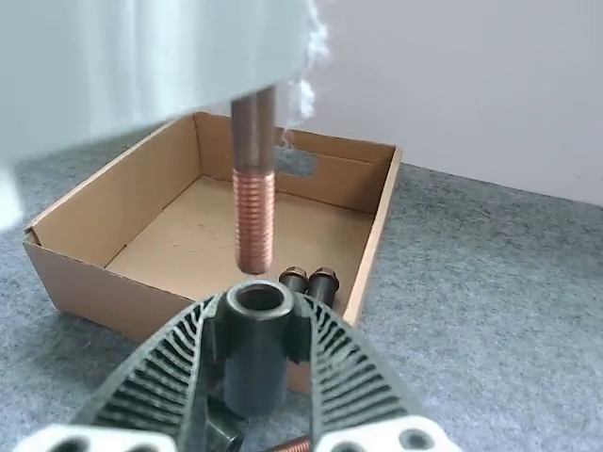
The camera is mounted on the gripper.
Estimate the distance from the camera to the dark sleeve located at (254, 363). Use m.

around 0.113 m

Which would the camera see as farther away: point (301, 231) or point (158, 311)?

point (301, 231)

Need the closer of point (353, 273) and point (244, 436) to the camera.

point (244, 436)

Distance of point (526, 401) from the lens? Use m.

around 0.239 m

